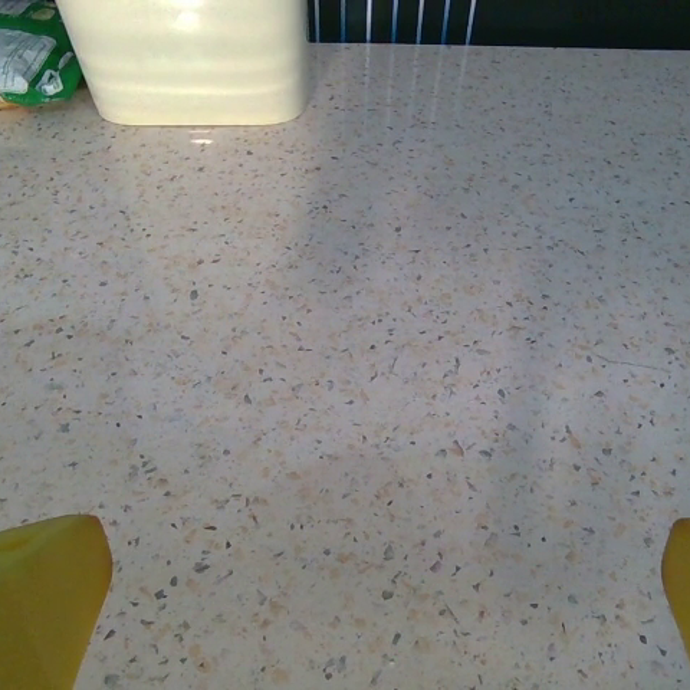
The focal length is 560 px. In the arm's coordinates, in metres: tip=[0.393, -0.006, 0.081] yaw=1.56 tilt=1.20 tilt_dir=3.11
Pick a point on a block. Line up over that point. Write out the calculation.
Block: at (189, 58)
Spot straight below the gripper: (366, 654)
Offset right in the picture ≈ -0.098 m
Offset up in the picture ≈ 0.255 m
Picture right, in the arm's axes = (cos(yaw), sin(yaw)) = (cos(1.56), sin(1.56)) = (0.011, 1.000)
Picture up, in the arm's axes = (-sin(yaw), cos(yaw)) = (-1.000, 0.011)
Move = offset right × picture right + offset up × picture up = -0.098 × (0.011, 1.000) + 0.255 × (-1.000, 0.011) = (-0.256, -0.095) m
Target = tip + move = (0.393, -0.006) + (-0.256, -0.095) = (0.137, -0.101) m
Distance to move = √((-0.256)² + (-0.095)²) = 0.273 m
Already lined up (within 0.02 m)? 0.273 ≥ 0.02, so no
